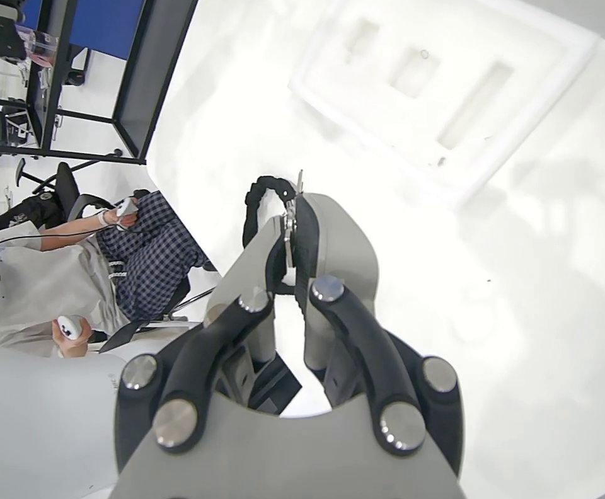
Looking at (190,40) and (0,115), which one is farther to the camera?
(0,115)

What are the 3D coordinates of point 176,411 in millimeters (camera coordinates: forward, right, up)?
(62, -25, -32)

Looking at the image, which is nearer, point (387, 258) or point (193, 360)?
point (193, 360)

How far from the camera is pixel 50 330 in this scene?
36.34 inches

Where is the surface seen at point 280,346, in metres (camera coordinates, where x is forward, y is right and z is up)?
(0.566, -0.045, -0.176)

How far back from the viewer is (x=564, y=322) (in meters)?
0.311

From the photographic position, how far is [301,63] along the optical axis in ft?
1.372

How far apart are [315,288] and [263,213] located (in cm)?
47.8

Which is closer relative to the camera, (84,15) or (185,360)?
(185,360)

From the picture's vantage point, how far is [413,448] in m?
0.059

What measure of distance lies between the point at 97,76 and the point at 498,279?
9.615ft

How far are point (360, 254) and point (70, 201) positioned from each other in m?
2.148

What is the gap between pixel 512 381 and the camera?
34.8cm

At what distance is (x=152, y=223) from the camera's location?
96.9cm

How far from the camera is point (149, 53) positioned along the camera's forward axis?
3.597ft

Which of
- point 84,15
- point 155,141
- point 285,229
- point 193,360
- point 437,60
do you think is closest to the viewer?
point 193,360

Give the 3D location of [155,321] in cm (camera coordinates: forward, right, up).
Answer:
(107.0, -51.8, -25.2)

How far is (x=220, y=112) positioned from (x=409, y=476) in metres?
0.652

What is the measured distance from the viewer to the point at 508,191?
1.064ft

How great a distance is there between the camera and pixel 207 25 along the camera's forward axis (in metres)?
0.588

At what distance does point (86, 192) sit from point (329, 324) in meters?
3.028

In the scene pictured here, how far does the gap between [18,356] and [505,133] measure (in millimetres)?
673

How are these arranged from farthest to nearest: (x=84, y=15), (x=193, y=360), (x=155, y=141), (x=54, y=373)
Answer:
(x=84, y=15)
(x=155, y=141)
(x=54, y=373)
(x=193, y=360)
